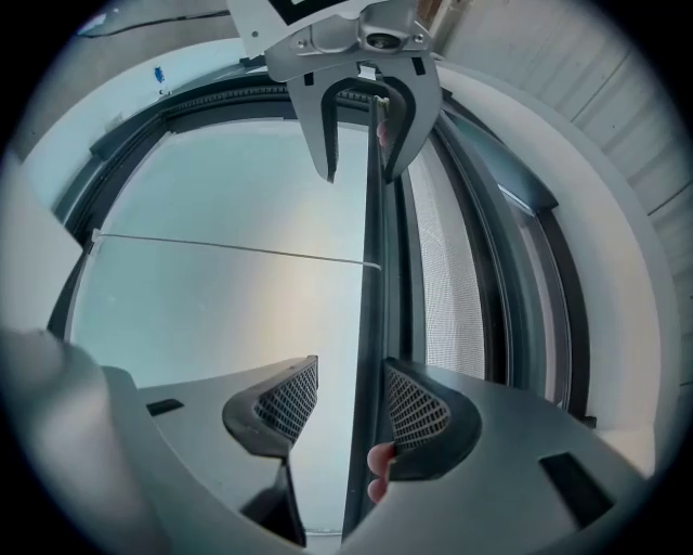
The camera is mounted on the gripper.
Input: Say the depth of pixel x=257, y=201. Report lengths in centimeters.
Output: 20.9
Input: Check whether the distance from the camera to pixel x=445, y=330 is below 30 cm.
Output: yes
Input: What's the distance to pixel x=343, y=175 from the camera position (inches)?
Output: 10.0
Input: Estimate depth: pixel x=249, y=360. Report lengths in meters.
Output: 0.148
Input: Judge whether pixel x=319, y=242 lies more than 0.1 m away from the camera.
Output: yes
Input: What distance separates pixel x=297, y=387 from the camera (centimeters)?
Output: 8.0
